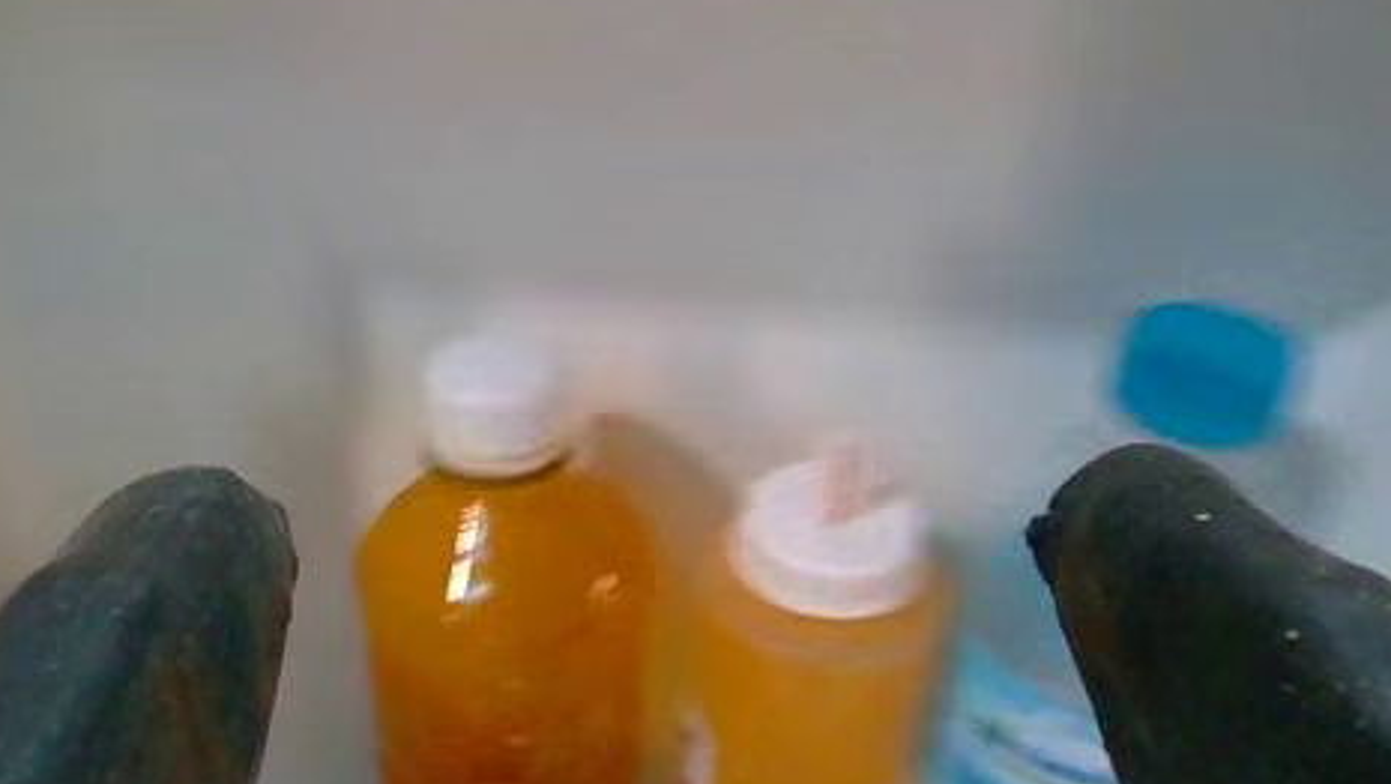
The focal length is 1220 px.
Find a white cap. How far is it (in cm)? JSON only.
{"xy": [498, 393], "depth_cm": 25.5}
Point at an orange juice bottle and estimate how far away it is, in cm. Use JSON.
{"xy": [504, 579], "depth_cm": 26.5}
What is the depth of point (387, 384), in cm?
30.3
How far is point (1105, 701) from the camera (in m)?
0.092
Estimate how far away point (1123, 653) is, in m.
0.088
